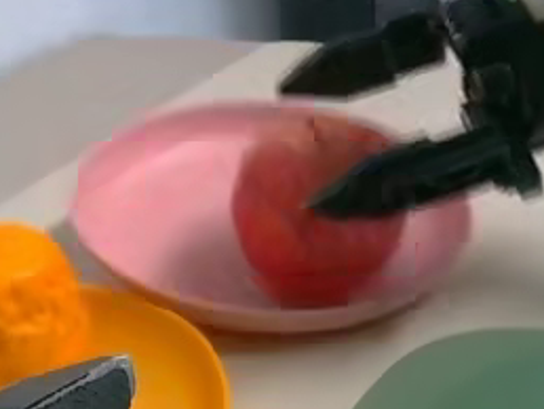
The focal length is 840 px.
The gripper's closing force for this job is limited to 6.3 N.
Which of the spot at (79,28) or the spot at (523,332) is the shorter distance from the camera? -> Should be the spot at (523,332).
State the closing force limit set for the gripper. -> The closing force limit is 6.3 N.
Along the viewing direction, how far away is the pink-red apple near (298,251)? No need to be exact. -> Roughly 13 inches.
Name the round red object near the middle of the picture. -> It looks like a red apple.
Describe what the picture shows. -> Black gripper fingers reach over a red apple on a pink plate, with an orange object on a yellow-orange plate at the left and part of a green round item at the lower right.
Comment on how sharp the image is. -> The image is soft and somewhat blurry, with visible compression artefacts.
